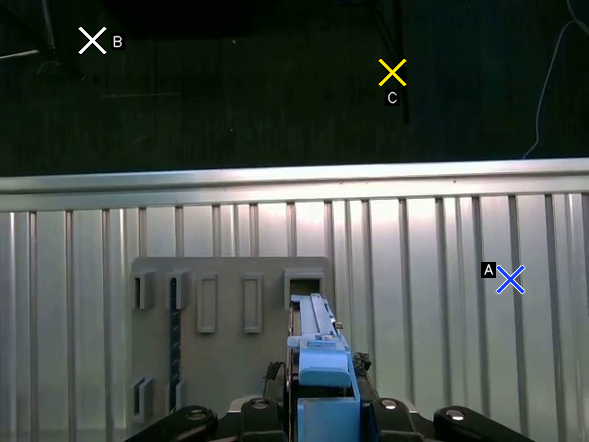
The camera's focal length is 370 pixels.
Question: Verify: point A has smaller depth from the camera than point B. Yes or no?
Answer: Yes

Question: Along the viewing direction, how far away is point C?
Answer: Approximately 47.7 inches.

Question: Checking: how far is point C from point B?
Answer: I get 39.8 inches.

